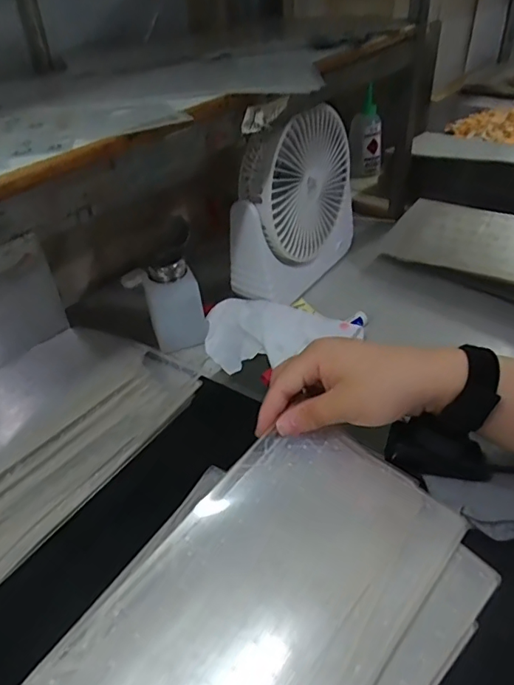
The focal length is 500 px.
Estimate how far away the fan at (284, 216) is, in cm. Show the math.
Edges: (291, 117), (290, 304)
Physical span ≈ 21.3 cm
Apparent span = √((291 - 290)² + (304 - 117)²) = 187 px
Depth = focal length · physical span / apparent span = 500 · 21.3 / 187 = 57.0 cm
